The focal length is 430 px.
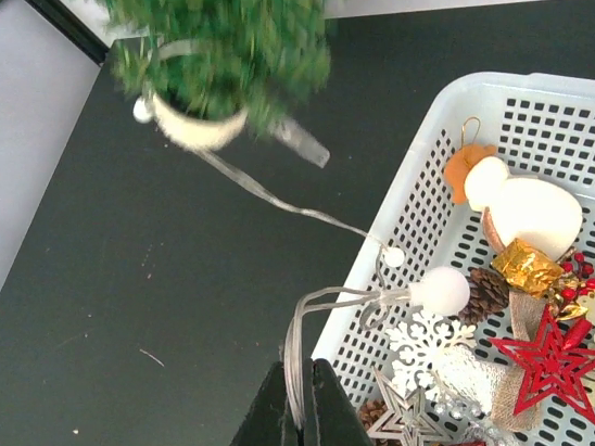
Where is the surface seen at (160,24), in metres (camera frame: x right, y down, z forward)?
(-0.080, -0.116, 0.248)

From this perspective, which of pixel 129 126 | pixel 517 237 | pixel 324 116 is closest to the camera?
pixel 517 237

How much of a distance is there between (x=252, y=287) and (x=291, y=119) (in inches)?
8.51

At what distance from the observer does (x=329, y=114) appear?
52.2cm

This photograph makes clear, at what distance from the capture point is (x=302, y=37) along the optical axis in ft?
0.896

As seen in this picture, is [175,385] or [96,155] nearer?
[175,385]

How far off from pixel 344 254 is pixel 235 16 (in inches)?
10.35

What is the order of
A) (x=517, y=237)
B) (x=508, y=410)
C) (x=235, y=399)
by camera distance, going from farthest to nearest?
(x=235, y=399) → (x=517, y=237) → (x=508, y=410)

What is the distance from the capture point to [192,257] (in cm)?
51.9

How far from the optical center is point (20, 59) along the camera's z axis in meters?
0.677

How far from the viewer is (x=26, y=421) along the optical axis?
1.721 ft

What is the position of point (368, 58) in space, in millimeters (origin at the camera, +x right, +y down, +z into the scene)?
(87, -203, 530)

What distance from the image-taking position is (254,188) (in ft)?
1.668

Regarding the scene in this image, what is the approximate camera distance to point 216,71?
0.264m

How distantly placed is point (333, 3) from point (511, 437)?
51.9 cm

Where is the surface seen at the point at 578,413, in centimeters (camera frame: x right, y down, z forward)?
(21.5, 14.6, 32.3)

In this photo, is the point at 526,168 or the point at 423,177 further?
the point at 526,168

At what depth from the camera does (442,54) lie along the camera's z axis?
1.614 ft

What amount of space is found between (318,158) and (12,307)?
50.2cm

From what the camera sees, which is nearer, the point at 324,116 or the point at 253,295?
the point at 253,295

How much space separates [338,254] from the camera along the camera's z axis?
45.0cm

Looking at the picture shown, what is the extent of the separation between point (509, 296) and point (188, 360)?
333 millimetres

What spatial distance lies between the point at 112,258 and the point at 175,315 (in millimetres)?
142
